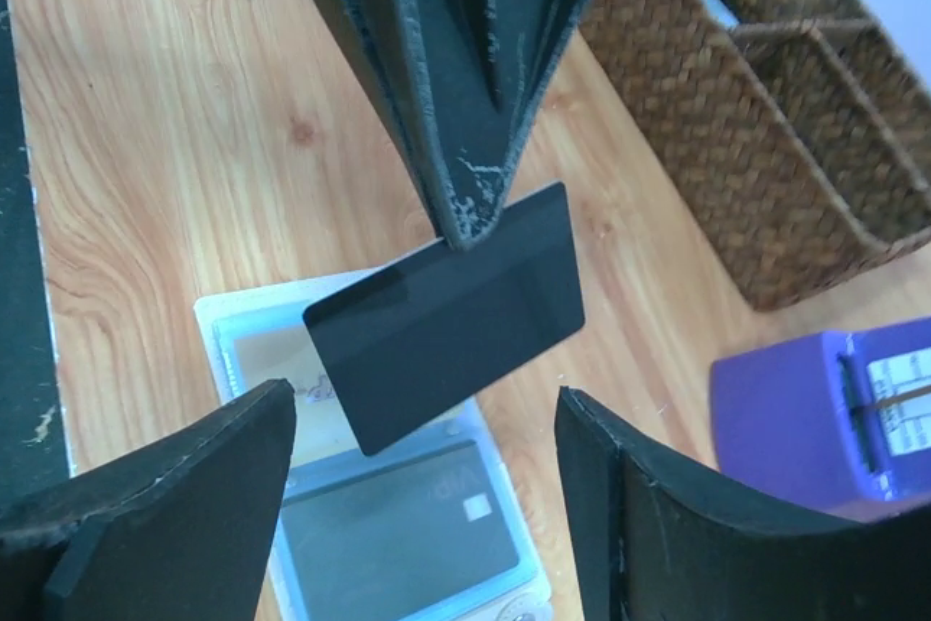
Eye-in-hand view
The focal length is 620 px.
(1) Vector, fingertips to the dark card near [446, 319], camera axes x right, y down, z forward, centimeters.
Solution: [0.6, -1.9, 2.3]
